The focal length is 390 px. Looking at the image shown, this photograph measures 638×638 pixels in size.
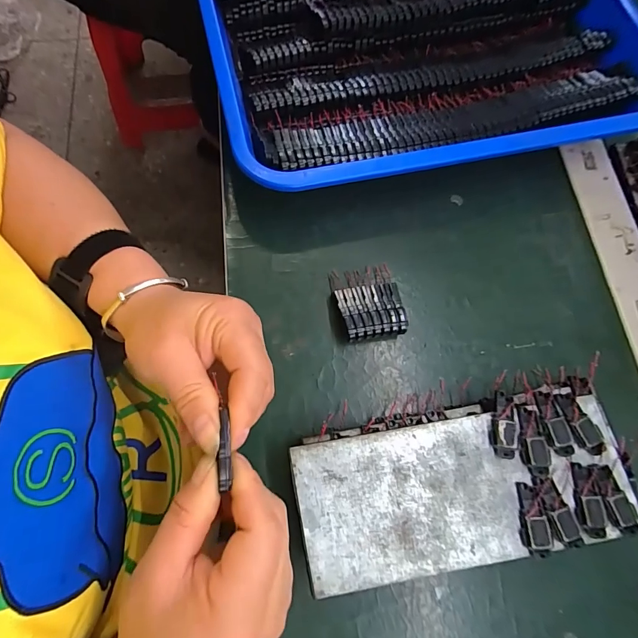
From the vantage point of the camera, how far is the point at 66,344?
207 mm

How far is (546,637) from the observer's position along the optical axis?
25.7 cm

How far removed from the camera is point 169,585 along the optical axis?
0.163 metres

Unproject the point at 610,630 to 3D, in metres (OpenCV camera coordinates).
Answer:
(0.170, 0.186, 0.263)

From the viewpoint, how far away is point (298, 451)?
9.38 inches

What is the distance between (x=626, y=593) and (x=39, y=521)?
1.130 feet

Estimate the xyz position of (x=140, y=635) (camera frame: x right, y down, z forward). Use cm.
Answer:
(-7.6, 13.2, 15.6)

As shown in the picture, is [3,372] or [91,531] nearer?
[3,372]

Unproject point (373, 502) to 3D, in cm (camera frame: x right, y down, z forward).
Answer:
(2.9, 10.7, 23.7)

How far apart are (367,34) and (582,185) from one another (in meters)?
0.222

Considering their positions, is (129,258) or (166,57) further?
(166,57)

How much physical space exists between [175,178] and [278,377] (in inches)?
45.05

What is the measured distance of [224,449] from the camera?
0.599 feet

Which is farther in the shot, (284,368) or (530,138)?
(530,138)

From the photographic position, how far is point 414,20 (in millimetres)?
333

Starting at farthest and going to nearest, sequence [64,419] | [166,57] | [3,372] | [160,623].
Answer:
[166,57], [64,419], [3,372], [160,623]

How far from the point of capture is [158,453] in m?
0.287

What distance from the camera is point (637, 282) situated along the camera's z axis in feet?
1.114

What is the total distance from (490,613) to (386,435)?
123mm

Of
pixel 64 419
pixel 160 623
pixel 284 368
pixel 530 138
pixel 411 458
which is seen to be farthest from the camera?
pixel 530 138

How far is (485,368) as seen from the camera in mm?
301

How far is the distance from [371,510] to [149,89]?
153.2 centimetres

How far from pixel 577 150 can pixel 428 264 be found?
0.180 metres
